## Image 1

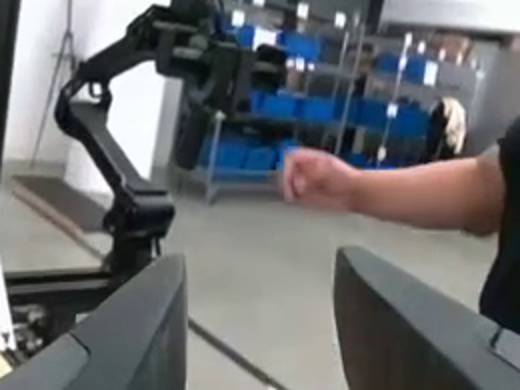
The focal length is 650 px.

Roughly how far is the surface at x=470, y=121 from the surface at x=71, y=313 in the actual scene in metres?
approximately 5.49 m
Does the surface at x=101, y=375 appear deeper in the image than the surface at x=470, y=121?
nope
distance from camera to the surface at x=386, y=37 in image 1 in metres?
approximately 6.09 m
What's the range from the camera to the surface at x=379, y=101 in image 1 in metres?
approximately 6.14 m
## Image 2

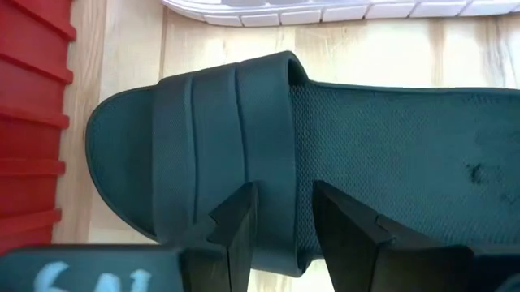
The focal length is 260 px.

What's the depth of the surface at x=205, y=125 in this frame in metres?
approximately 0.11 m
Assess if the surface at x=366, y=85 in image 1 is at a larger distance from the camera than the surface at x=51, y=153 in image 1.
yep
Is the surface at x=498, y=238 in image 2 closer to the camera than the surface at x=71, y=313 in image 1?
yep
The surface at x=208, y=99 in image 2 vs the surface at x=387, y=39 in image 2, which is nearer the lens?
the surface at x=208, y=99 in image 2
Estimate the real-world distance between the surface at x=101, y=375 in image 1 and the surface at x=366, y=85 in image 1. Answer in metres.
approximately 6.27 m
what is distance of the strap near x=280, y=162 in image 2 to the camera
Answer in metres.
approximately 0.10 m
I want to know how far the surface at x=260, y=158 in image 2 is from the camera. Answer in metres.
approximately 0.10 m
